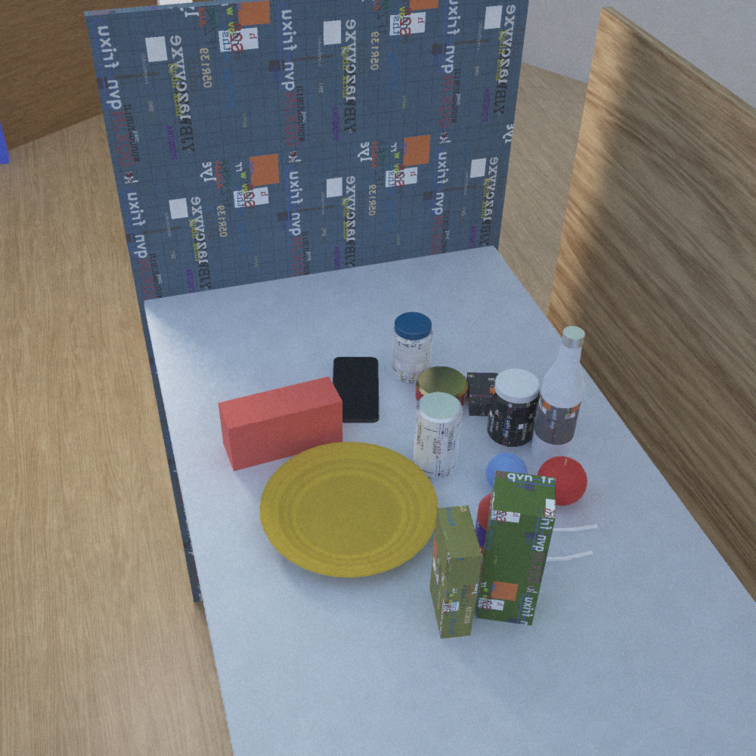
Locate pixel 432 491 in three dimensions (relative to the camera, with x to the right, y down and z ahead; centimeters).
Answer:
(7.9, 16.5, 133.6)

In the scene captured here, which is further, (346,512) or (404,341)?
(404,341)

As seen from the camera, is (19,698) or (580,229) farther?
(19,698)

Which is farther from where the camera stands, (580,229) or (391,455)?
(580,229)

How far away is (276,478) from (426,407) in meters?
0.244

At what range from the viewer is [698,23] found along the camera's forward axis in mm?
4267

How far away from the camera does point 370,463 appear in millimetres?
1391

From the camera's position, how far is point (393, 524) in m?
1.313

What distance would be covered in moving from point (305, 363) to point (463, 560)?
60.6 cm

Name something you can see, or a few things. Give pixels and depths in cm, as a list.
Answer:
- block (280, 422): 136.3 cm
- phone (357, 388): 152.6 cm

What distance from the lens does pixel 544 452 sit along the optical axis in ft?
4.614

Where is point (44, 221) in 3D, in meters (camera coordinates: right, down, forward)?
(-1.328, -0.624, 3.671)

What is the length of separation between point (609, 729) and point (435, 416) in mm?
466

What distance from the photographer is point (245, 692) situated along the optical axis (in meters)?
1.116

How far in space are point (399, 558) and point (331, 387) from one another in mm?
295

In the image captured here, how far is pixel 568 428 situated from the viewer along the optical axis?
4.496ft

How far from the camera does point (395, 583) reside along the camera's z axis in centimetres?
124.1

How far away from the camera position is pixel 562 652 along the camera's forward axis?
3.823 feet
